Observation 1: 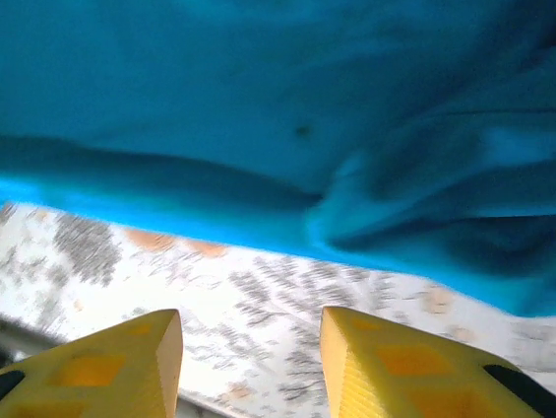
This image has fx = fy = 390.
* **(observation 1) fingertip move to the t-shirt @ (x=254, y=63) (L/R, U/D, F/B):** right by 0.1 inches, then up by 1.8 inches, then forward by 4.8 inches
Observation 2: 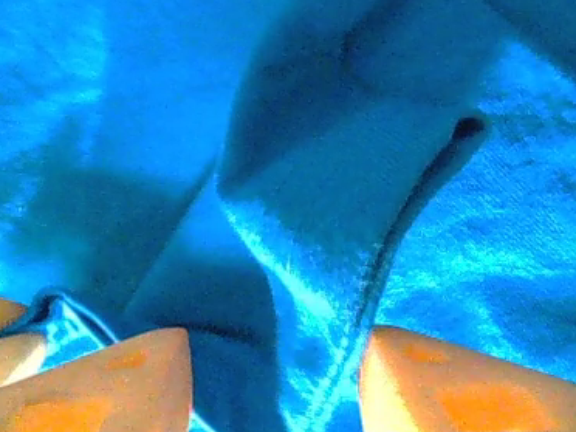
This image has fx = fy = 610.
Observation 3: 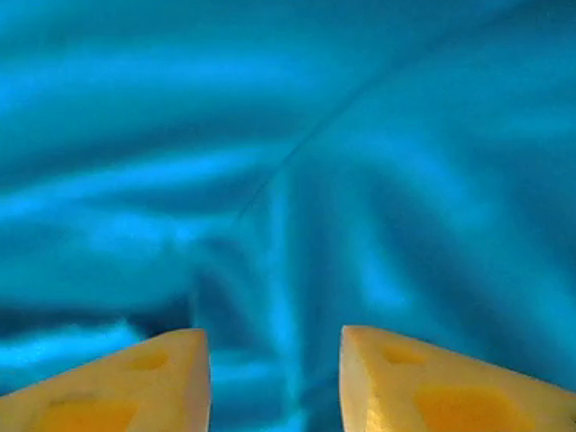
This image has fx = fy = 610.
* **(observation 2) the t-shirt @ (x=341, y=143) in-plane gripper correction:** right by 0.5 inches, then up by 1.0 inches
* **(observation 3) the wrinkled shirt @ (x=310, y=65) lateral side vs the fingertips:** right
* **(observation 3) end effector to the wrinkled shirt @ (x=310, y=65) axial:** 3.7 inches
